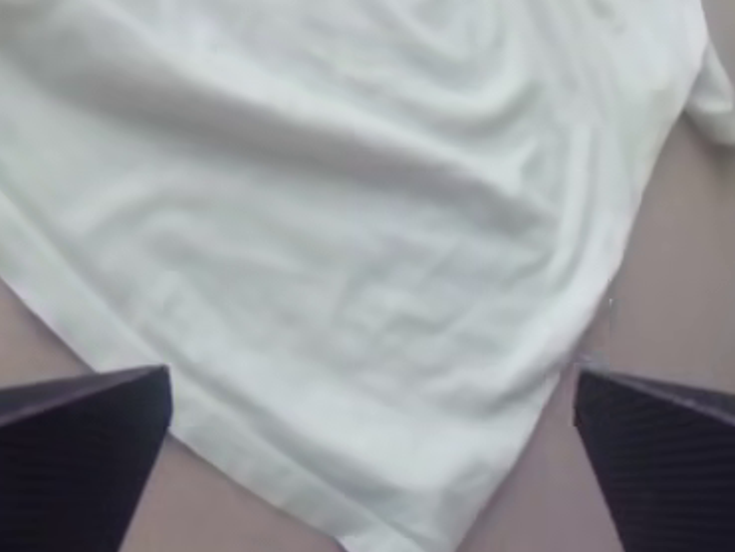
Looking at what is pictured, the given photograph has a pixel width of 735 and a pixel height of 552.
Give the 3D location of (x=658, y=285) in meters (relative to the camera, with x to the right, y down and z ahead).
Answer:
(0.204, 0.010, 0.453)

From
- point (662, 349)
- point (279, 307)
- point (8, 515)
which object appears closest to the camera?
point (8, 515)

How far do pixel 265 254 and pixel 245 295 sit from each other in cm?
2.0

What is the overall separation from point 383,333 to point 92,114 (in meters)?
0.157

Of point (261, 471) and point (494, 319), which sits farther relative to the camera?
point (494, 319)

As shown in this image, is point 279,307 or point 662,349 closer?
point 279,307

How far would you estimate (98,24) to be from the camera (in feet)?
0.790

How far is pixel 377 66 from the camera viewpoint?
324 mm

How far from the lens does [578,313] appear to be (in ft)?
1.267

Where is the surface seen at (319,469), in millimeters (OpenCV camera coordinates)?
(-20, 82, 284)

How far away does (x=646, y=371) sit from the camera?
0.434 metres

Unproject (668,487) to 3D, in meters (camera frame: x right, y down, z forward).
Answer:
(0.039, 0.028, 0.081)

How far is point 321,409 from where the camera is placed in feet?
0.944

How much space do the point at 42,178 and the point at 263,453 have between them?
0.137m

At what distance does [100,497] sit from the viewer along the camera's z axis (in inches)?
3.39

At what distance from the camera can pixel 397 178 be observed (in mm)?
325

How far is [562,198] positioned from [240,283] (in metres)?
0.215

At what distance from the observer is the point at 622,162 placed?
44.2 cm

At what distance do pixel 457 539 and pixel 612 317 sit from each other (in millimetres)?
180

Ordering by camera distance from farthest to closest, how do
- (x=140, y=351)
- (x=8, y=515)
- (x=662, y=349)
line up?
(x=662, y=349) → (x=140, y=351) → (x=8, y=515)

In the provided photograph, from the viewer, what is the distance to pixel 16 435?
66mm

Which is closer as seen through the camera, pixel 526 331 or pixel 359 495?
pixel 359 495

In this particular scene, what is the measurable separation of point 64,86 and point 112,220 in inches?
2.14
